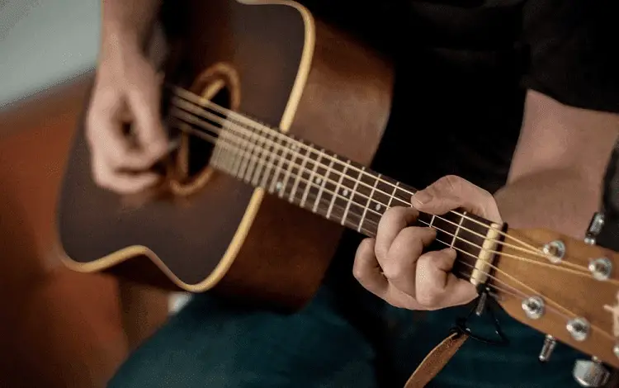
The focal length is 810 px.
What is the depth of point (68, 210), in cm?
82.6
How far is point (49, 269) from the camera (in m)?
0.970
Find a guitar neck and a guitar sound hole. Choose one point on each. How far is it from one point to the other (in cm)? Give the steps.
Guitar neck: at (328, 182), depth ≈ 65.3 cm
Guitar sound hole: at (205, 124), depth ≈ 74.3 cm
Gap across the image ≈ 12.4 cm
Depth gap = 74.3 - 65.3 = 9.0 cm
Total distance = √(gap across the image² + depth gap²) = √(12.4² + 9.0²) = 15.3 cm
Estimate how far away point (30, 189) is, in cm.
95.5
